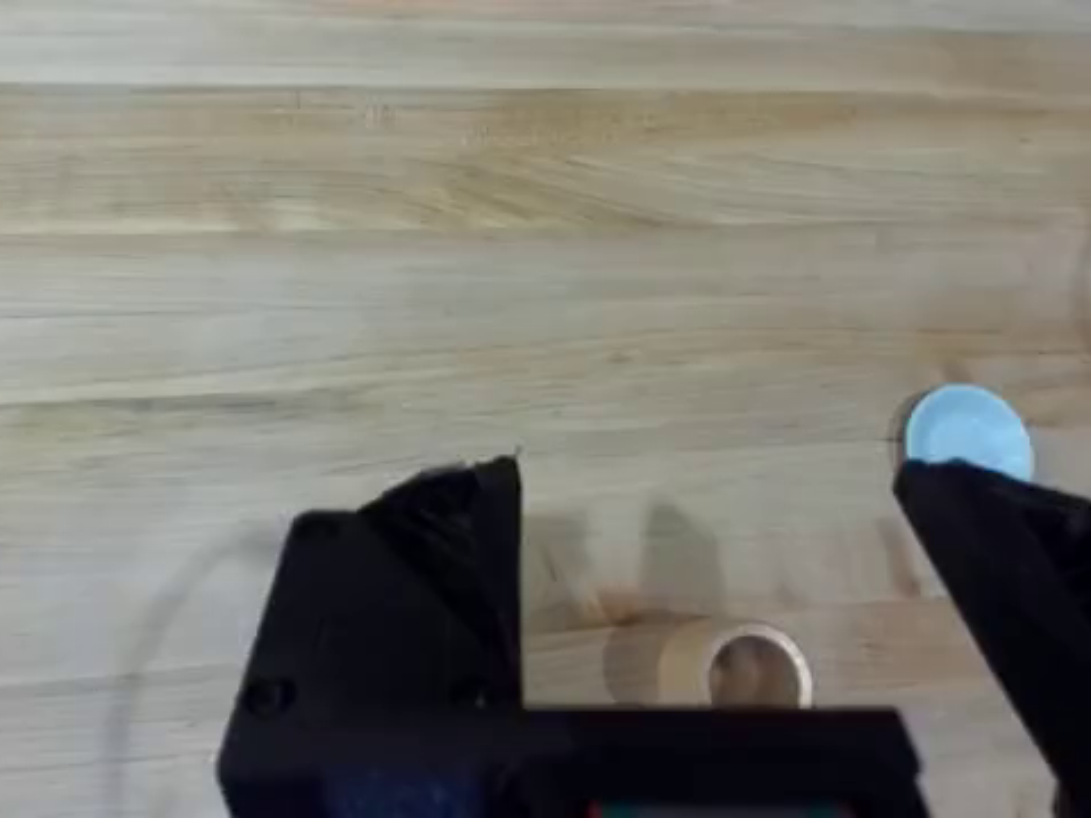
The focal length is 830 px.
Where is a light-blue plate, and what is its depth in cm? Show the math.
Location: (967, 428)
Edges: (910, 415), (1030, 439)
Size in the image = √((1030 − 910)² + (439 − 415)²) = 122 px
Physical size ≈ 7.5 cm
Distance = focal length × physical size / size in the image = 830 × 7.5 / 122 = 51.0 cm
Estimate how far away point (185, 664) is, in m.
0.405
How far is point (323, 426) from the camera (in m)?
0.440
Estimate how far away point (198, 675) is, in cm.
40.5
